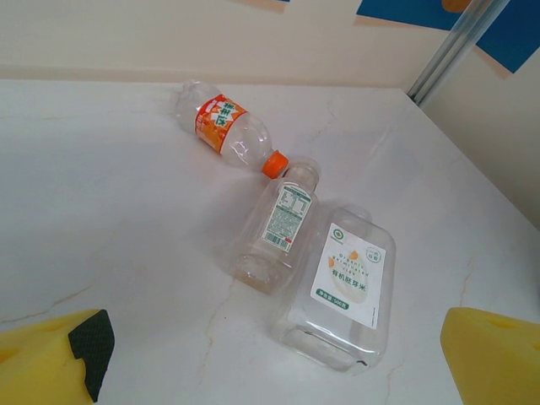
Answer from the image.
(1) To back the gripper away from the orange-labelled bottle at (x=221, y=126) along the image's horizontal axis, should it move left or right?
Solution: right
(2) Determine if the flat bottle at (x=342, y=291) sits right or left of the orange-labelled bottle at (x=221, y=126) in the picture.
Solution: right
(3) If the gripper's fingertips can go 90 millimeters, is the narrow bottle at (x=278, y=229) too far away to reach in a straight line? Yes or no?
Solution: Yes
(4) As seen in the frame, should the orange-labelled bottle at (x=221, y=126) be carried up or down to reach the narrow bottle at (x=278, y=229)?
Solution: down
